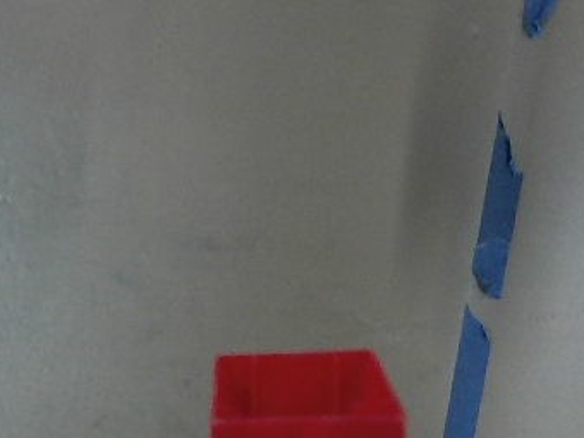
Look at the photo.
Tell me the distance from the viewpoint to the spot at column 28, row 0.
Answer: 21.0 cm
Let me know the depth of the spot at column 164, row 78.
Answer: 21.8 cm
depth from camera for the spot at column 445, row 251
Answer: 23.8 cm
The spot at column 28, row 0 from the spot at column 346, row 42, distance?
Answer: 8.7 cm
